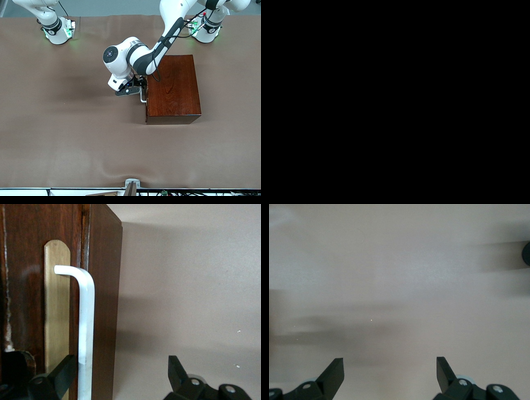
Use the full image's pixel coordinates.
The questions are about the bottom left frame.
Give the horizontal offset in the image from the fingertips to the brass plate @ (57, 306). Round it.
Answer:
0.05m to the left.
